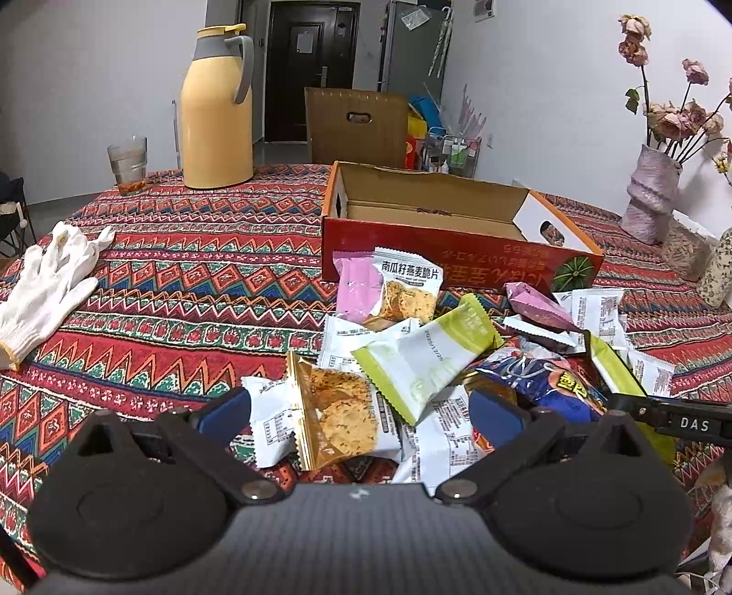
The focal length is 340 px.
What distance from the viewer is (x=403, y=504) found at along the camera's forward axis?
55 mm

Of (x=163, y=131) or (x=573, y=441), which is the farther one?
(x=163, y=131)

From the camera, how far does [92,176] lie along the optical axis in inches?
90.49

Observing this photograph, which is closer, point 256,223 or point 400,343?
point 400,343

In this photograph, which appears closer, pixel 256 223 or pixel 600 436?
pixel 600 436

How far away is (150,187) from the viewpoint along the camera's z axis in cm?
56.8

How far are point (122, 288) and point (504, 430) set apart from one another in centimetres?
37.5

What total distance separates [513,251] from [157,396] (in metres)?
0.347

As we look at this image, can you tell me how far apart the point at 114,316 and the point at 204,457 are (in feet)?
0.950

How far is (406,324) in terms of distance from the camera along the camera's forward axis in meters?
0.256

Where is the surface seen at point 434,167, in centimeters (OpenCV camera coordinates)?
(47.8, -90.2, 206.8)

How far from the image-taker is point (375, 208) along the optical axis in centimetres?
52.0

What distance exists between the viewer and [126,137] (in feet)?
7.078

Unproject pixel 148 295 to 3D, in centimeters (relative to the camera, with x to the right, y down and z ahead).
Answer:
(-22.0, -1.1, 30.4)

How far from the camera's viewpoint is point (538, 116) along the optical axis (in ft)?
4.150

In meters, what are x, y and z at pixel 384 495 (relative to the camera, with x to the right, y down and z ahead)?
(0.005, 0.036, 0.058)

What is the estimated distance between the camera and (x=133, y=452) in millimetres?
63

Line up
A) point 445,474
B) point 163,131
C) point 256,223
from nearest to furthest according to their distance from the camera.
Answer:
point 445,474
point 256,223
point 163,131

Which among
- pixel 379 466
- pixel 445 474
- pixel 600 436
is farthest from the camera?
pixel 379 466

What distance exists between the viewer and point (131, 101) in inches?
77.85

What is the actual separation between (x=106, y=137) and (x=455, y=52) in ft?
10.136

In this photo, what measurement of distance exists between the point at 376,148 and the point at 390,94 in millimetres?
232

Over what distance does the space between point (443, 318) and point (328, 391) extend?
111 millimetres
